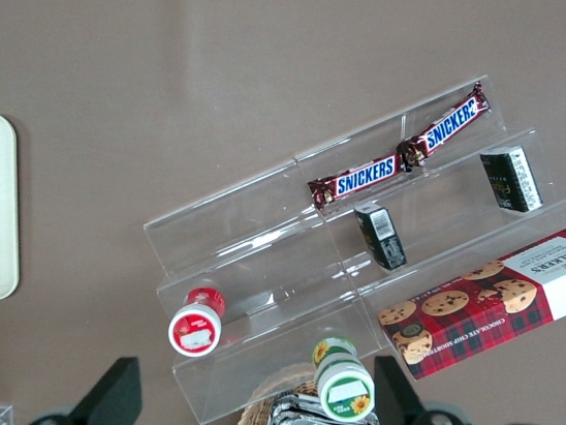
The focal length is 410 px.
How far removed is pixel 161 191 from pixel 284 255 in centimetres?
19.5

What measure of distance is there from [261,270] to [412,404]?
49.2 centimetres

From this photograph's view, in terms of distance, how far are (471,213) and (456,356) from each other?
0.287 m

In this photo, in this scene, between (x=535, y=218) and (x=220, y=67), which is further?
(x=220, y=67)

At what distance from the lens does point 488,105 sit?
1.782 ft

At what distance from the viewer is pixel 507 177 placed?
18.71 inches

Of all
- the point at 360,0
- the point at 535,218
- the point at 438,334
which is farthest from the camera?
the point at 360,0

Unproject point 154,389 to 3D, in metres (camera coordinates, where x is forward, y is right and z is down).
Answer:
(0.606, -0.190, 0.262)

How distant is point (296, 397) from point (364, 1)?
0.533 m

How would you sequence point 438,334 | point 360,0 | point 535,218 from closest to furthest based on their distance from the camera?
point 438,334 → point 535,218 → point 360,0

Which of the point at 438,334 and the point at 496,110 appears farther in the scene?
the point at 496,110

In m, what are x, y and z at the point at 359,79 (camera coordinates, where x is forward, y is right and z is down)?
(0.573, 0.107, -0.186)

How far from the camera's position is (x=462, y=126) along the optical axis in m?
0.528

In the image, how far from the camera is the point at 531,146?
53.9 cm

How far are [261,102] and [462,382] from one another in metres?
0.513

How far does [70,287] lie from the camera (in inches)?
23.08

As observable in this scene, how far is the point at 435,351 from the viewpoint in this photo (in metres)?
0.368

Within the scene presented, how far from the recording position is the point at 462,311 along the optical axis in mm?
378

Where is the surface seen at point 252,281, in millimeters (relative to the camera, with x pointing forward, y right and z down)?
(596, -44, 101)

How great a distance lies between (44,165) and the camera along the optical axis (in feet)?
1.861

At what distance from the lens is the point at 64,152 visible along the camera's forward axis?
56.6cm

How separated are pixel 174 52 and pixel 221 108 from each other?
9.5 cm

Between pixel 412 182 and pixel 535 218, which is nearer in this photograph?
pixel 535 218
